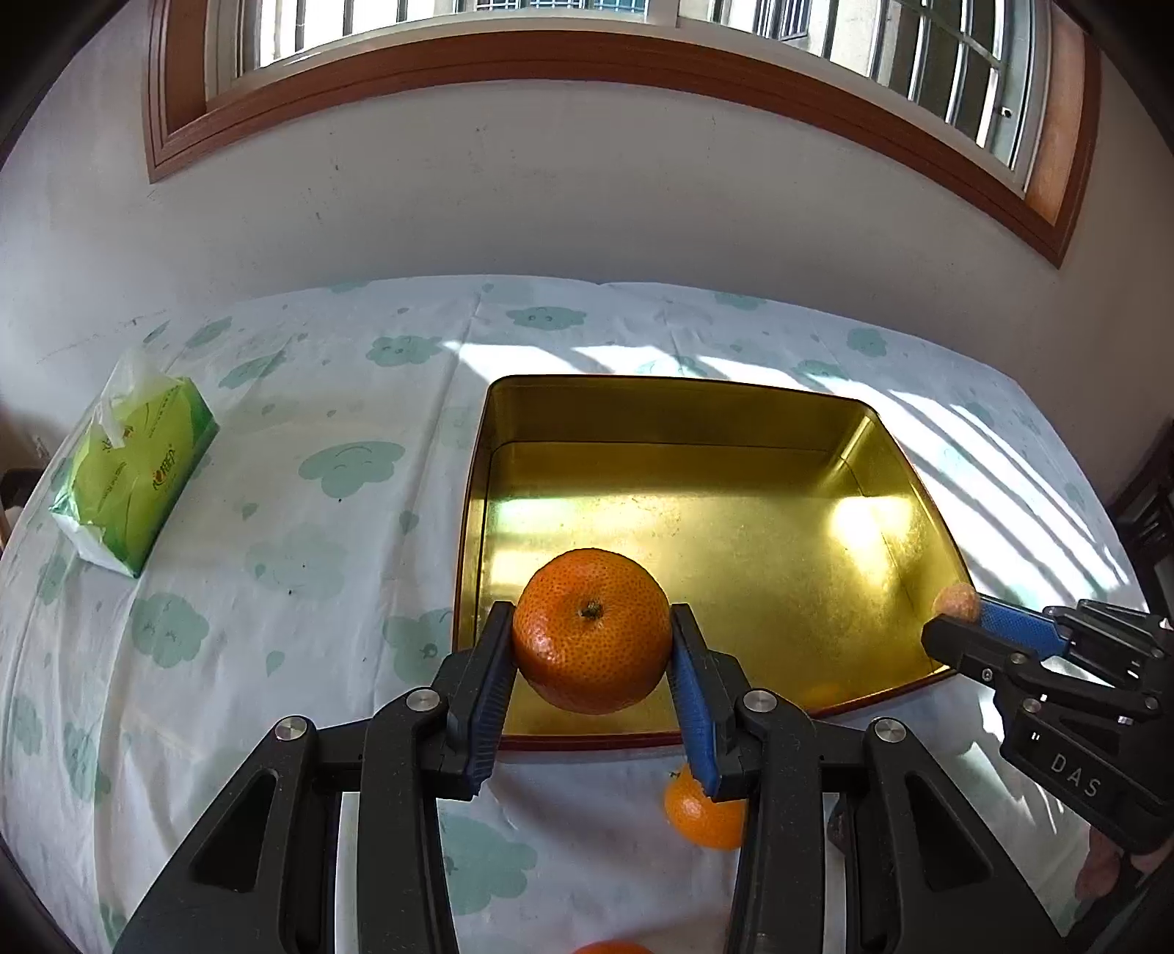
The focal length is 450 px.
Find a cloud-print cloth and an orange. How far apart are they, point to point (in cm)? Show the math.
Cloud-print cloth: at (295, 584), depth ≈ 19.0 cm
Orange: at (593, 641), depth ≈ 9.3 cm
Gap in the image plane ≈ 14.9 cm
Depth gap = 19.0 - 9.3 = 9.7 cm
Distance = sqrt(gap in the image plane^2 + depth gap^2) = sqrt(14.9^2 + 9.7^2) = 17.8 cm
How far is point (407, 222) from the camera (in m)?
0.47
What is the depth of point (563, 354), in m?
0.33
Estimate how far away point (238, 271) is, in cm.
47.2
